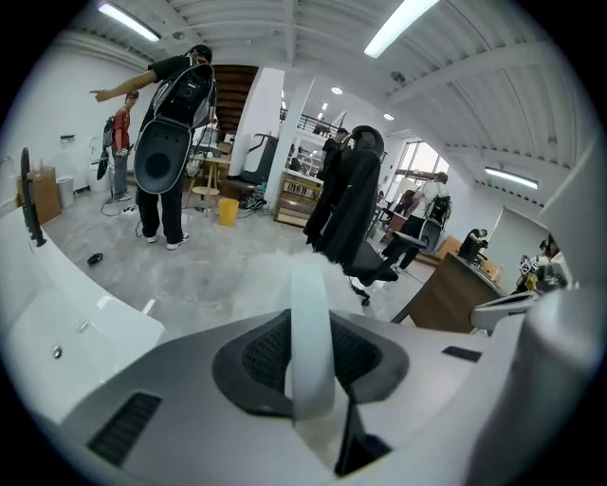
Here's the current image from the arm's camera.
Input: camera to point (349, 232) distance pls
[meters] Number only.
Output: 0.592
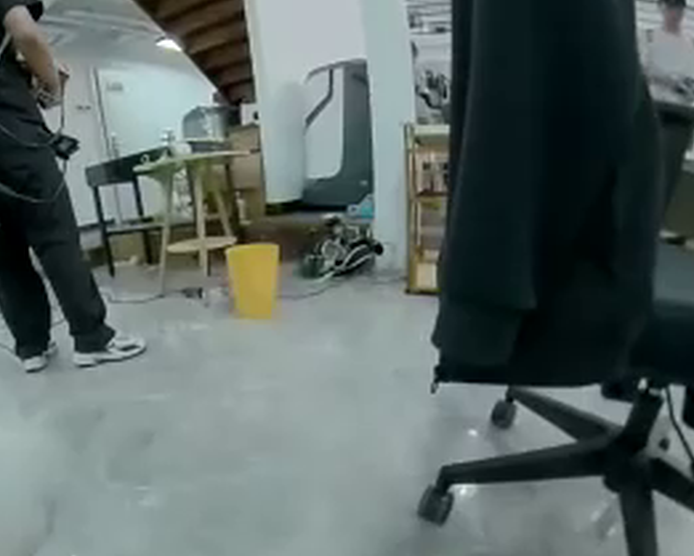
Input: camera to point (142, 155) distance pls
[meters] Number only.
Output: 2.388
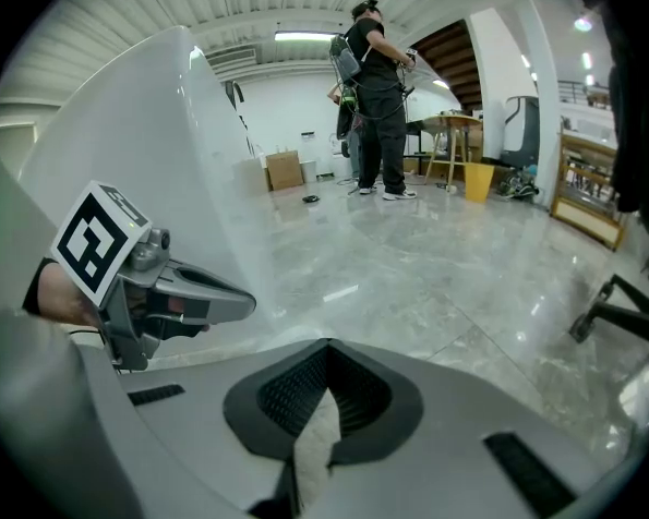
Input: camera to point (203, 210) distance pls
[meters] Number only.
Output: 0.192
